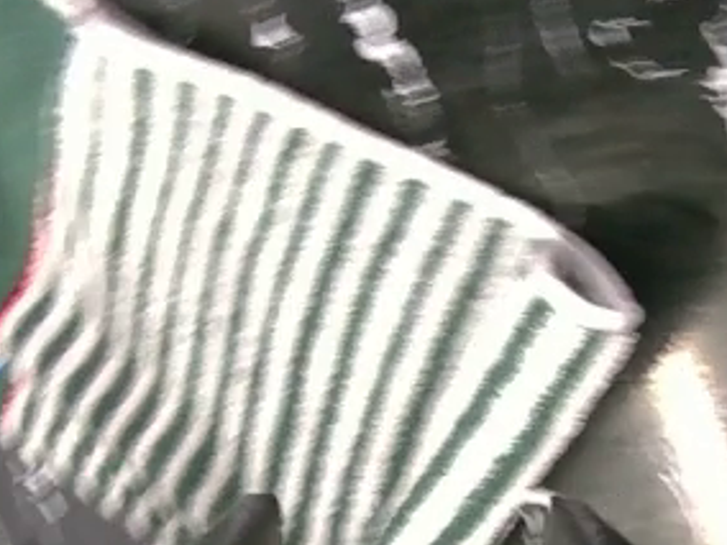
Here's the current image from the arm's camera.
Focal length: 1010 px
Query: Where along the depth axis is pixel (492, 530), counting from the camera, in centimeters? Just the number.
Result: 31.0
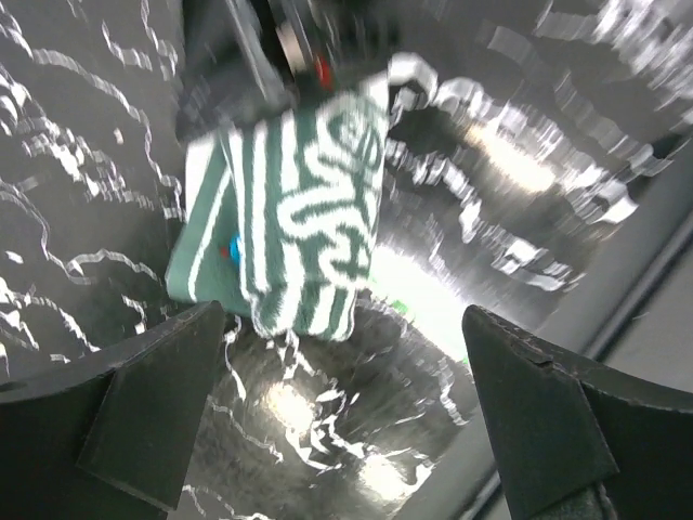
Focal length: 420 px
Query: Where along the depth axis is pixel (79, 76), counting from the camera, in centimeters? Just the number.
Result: 27.6
